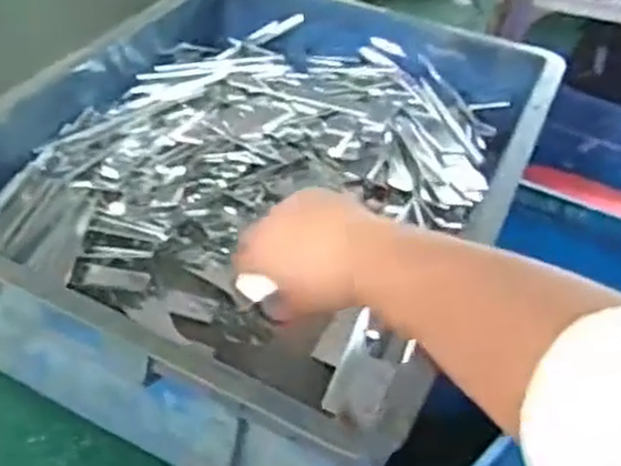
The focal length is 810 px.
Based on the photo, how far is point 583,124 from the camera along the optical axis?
163.3 cm

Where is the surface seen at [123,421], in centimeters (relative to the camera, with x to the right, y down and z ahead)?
(-13.2, 13.3, 56.2)

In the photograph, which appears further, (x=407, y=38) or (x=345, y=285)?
(x=407, y=38)

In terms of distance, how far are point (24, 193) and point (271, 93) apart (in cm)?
28.9

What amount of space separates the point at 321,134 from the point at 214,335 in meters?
0.240

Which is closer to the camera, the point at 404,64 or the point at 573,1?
the point at 404,64

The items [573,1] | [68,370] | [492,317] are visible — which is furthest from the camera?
[573,1]

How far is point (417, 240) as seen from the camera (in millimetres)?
537

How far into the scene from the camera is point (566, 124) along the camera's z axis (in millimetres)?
1660

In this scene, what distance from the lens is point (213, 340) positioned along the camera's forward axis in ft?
2.206

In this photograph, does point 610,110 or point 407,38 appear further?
point 610,110

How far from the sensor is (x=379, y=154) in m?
0.865

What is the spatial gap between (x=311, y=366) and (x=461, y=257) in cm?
20.5

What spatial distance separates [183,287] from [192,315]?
0.036m

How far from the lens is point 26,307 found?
1.666 ft

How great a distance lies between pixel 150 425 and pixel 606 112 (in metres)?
1.266

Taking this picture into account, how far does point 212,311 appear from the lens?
2.281 ft

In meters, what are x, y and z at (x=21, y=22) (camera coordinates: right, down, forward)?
(-0.699, -0.510, 1.867)

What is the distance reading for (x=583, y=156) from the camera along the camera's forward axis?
165.6cm

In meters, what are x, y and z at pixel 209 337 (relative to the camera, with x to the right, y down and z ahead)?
(-0.086, 0.088, 0.673)

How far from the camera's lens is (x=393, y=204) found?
79.9 centimetres

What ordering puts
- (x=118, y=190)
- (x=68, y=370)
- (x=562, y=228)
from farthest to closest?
1. (x=562, y=228)
2. (x=118, y=190)
3. (x=68, y=370)

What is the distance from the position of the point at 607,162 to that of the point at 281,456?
1276 millimetres
